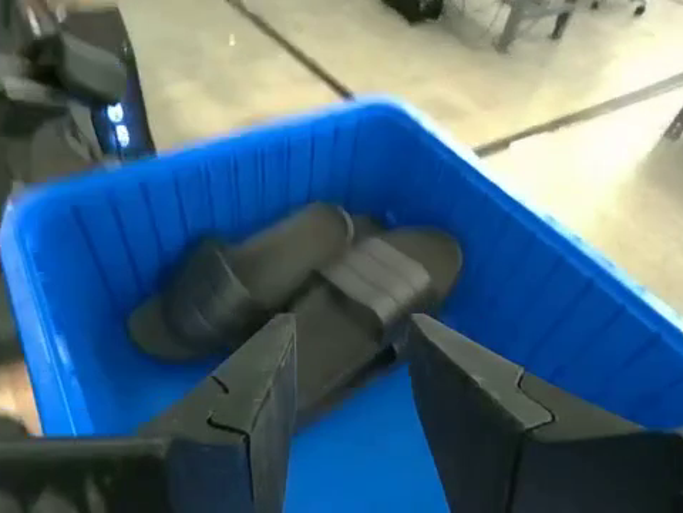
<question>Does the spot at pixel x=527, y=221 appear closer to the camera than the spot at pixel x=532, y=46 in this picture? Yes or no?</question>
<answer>yes</answer>
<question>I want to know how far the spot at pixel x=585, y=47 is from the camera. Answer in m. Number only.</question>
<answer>3.401</answer>
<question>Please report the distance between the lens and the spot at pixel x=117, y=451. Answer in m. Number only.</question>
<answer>0.033</answer>
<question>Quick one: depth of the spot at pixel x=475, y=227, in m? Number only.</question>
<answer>0.506</answer>
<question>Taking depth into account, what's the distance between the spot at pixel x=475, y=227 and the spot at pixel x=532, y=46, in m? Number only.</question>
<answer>3.397</answer>
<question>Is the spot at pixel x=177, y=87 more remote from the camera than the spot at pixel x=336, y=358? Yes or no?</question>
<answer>yes</answer>
